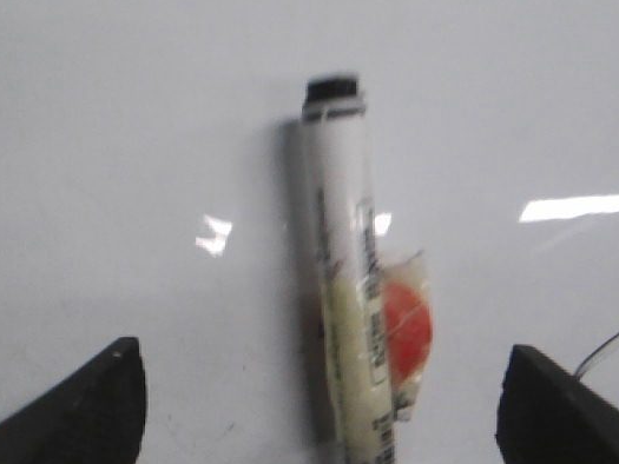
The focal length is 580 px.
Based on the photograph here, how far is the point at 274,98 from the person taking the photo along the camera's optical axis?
142mm

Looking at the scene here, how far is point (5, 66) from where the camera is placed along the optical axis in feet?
0.407

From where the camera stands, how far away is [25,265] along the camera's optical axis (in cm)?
13.2

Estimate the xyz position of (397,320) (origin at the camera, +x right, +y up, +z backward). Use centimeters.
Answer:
(2.4, -2.4, -15.6)

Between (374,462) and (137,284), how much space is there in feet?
0.241

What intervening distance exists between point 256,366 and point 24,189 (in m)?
0.069

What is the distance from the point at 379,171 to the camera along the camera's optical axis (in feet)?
0.495

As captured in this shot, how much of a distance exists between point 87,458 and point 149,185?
0.214ft

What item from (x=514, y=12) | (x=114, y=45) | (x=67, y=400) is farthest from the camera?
(x=514, y=12)

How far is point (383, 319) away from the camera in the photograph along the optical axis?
0.149 meters

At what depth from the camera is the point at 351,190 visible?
0.451 feet

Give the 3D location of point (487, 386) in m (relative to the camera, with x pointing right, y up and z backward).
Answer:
(0.053, -0.046, -0.172)

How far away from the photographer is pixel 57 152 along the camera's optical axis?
0.424ft

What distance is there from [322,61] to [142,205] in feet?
0.182

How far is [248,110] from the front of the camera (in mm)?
140

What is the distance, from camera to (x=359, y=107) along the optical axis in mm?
136

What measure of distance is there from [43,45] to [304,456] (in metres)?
0.120

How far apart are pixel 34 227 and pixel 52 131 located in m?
0.022

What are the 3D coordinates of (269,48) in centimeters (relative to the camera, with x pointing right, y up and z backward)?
(-1.0, 4.4, -13.8)

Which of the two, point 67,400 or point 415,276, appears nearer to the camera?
point 67,400

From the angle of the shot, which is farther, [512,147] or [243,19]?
[512,147]

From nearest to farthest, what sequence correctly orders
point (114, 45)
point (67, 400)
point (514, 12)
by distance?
point (67, 400), point (114, 45), point (514, 12)
